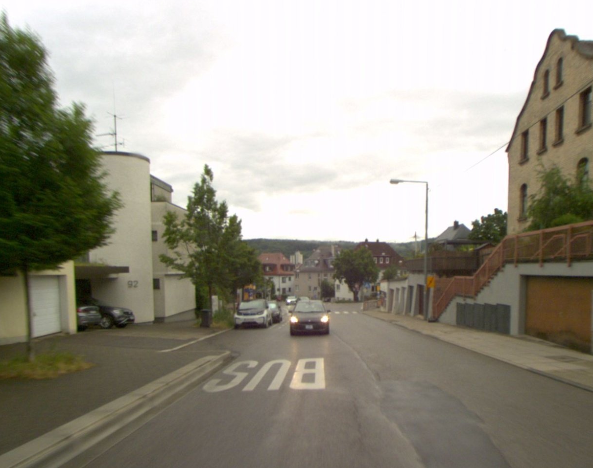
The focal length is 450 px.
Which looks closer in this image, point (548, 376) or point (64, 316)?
point (548, 376)

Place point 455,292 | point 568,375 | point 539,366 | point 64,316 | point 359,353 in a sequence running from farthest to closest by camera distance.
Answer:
point 455,292 → point 64,316 → point 359,353 → point 539,366 → point 568,375

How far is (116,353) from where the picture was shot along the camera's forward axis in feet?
43.7

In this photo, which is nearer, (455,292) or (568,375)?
(568,375)

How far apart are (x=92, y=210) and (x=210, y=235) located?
13.3 m

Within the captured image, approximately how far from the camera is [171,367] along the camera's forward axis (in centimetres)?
1017

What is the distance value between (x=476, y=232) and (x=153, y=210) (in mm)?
58469

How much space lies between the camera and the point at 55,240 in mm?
8987

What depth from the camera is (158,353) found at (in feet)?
43.9

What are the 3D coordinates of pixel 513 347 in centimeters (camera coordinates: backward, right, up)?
(-1252, 650, -339)

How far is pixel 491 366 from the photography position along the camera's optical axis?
32.6ft

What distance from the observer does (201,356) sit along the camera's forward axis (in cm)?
1241

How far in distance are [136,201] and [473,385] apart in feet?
66.4

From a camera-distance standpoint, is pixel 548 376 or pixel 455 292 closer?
pixel 548 376

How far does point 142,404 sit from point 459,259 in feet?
78.9

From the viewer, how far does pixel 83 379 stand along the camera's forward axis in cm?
900

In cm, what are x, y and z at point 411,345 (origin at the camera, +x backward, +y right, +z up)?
(-1441, 389, -378)

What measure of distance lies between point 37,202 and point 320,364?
6.98 metres

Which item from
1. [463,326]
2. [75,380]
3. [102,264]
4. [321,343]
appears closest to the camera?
[75,380]

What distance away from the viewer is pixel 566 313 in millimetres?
11881

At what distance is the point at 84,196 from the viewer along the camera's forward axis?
927 centimetres

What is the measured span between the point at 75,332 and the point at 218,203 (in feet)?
33.3

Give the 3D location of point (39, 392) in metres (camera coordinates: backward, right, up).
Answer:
(-7.73, -4.46, -2.81)
